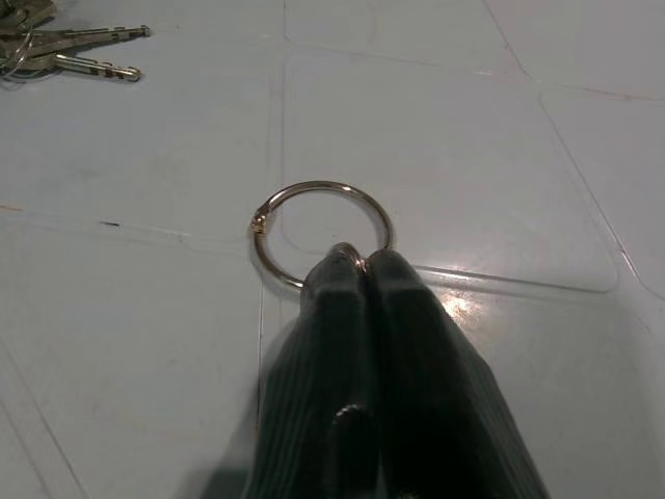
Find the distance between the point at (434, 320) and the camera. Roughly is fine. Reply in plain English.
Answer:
The point at (434, 320) lies at roughly 3 inches from the camera.
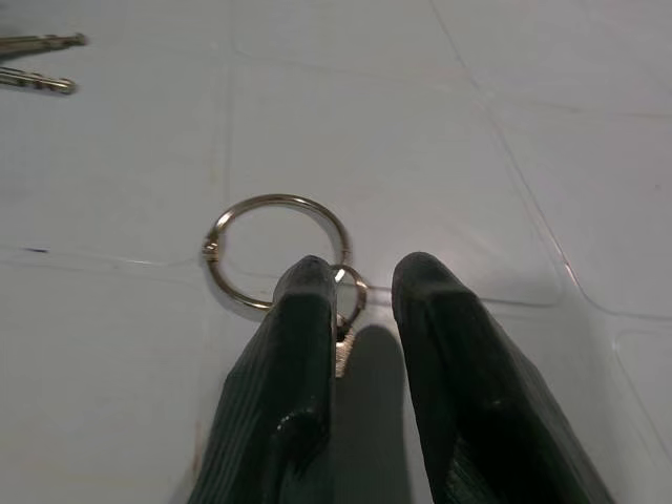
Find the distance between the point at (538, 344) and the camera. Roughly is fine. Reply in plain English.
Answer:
The point at (538, 344) lies at roughly 5 inches from the camera.
